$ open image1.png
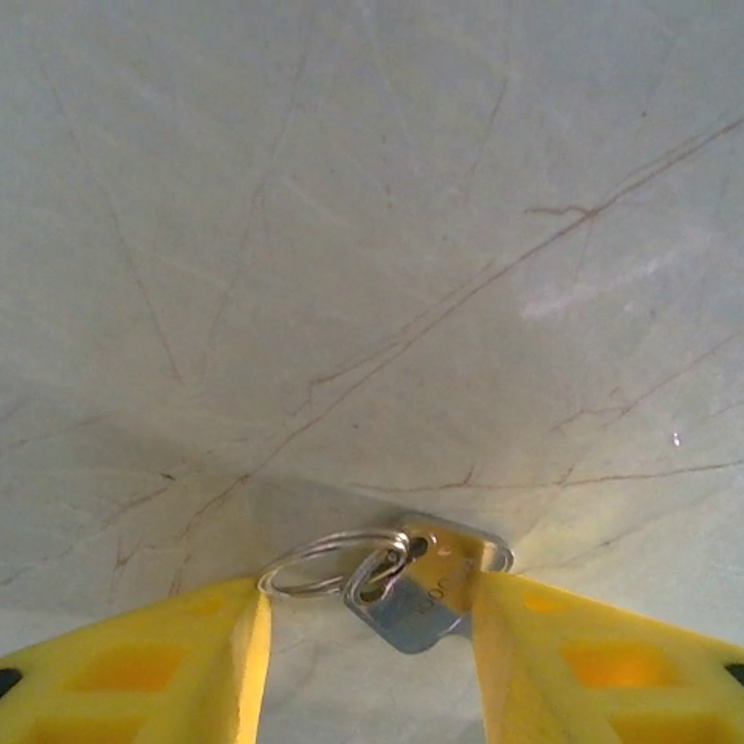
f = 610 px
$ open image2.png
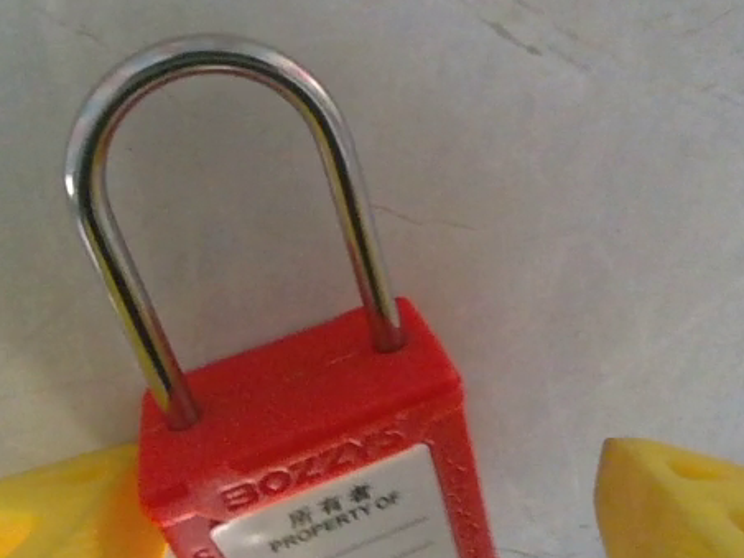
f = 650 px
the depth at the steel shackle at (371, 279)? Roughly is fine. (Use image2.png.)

77 millimeters

